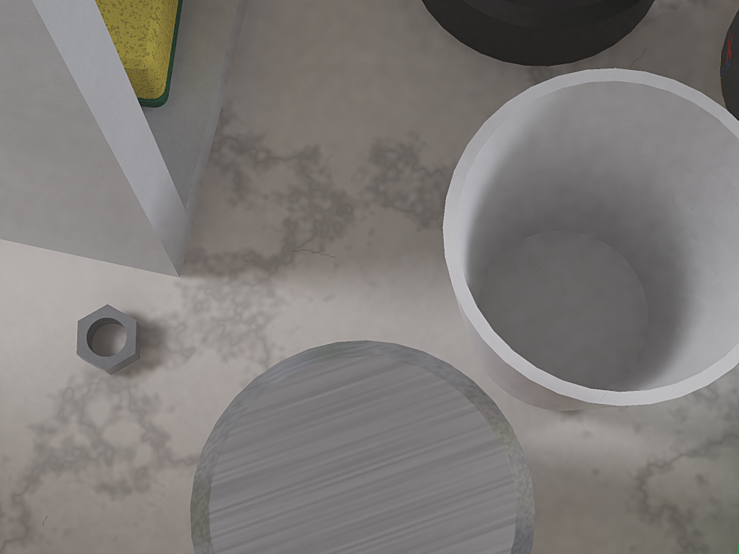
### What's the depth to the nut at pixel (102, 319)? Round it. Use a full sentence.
The nut at pixel (102, 319) is at a depth of 40 cm.

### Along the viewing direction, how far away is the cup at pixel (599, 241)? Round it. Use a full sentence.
The z-distance from the camera to the cup at pixel (599, 241) is 41 cm.

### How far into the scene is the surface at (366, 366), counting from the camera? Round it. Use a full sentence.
The distance between the camera and the surface at (366, 366) comes out to 28 cm.

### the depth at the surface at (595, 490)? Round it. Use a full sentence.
The depth of the surface at (595, 490) is 39 cm.

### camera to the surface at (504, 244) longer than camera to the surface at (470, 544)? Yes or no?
Yes.

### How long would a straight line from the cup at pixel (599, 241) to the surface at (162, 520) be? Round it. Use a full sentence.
The segment joining the cup at pixel (599, 241) and the surface at (162, 520) has a length of 14 cm.

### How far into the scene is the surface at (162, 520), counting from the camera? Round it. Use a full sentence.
The distance between the lens and the surface at (162, 520) is 39 cm.

